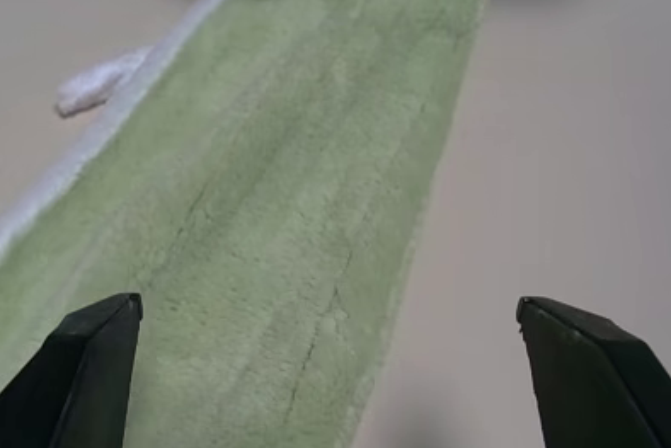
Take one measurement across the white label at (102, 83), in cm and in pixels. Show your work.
Actual span ≈ 3.5 cm
Opposite edges: (55, 105), (138, 67)
Apparent span = √((138 − 55)² + (105 − 67)²) = 91 px
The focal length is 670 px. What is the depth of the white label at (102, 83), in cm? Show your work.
Depth = focal length × actual span / apparent span = 670 × 3.5 / 91 = 25.8 cm
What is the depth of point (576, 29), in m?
0.283
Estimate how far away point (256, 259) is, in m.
0.186
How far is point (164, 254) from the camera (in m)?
0.184
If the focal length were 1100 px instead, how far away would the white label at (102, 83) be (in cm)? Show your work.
Depth = focal length × actual span / apparent span = 1100 × 3.5 / 91 = 42.3 cm
